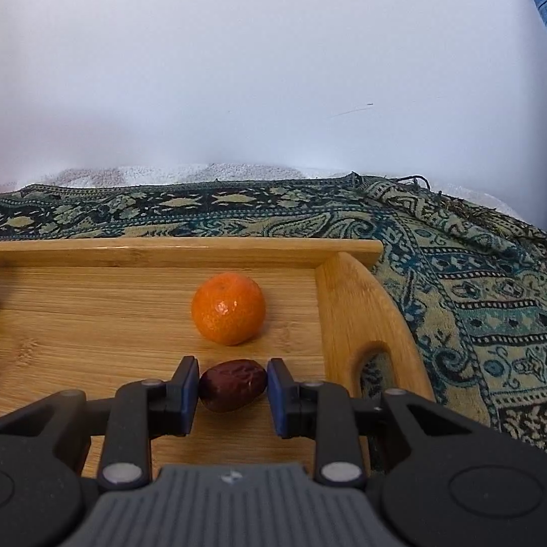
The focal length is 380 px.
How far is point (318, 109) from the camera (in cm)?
37.0
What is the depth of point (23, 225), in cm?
32.1
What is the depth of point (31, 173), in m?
0.443
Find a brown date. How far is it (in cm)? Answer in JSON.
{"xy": [233, 384], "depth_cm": 13.8}
